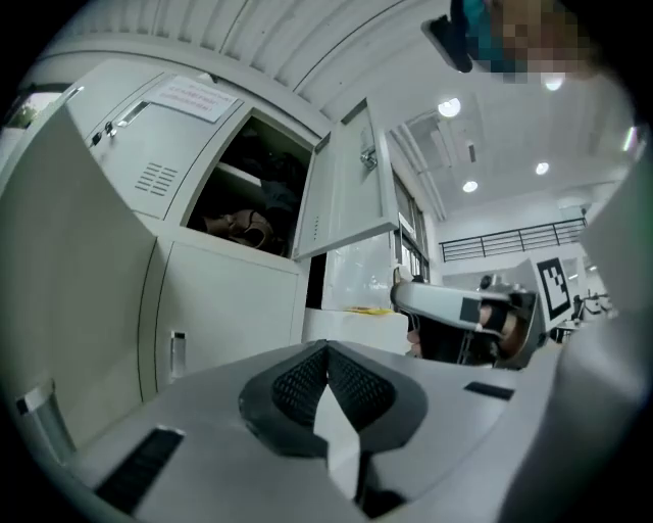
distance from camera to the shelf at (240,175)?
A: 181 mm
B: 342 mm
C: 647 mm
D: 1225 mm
B
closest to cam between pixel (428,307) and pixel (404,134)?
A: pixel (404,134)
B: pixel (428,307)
B
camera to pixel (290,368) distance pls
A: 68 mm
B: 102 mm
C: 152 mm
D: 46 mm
A
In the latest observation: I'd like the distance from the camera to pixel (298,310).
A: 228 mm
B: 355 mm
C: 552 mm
B
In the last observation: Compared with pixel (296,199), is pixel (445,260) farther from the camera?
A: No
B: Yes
B
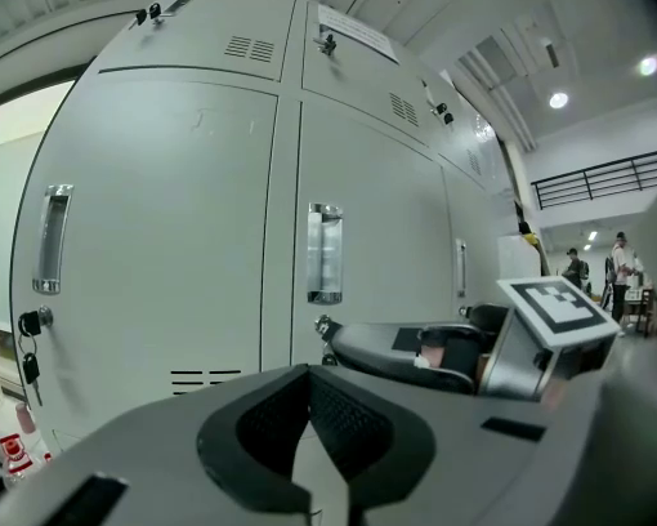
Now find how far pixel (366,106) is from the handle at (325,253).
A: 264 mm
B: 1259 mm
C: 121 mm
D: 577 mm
A
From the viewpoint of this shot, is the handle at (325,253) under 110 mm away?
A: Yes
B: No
B
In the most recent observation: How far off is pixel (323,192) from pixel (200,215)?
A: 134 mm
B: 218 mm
A
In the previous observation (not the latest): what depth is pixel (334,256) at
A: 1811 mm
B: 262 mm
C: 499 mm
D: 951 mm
C
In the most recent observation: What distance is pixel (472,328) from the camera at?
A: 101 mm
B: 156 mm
A
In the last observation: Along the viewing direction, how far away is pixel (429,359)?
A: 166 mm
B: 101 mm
B
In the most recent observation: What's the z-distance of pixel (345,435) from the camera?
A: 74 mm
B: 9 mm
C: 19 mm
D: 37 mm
A
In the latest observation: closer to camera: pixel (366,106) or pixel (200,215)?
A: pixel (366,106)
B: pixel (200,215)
B
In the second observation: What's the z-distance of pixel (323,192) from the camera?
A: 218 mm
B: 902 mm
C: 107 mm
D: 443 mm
A
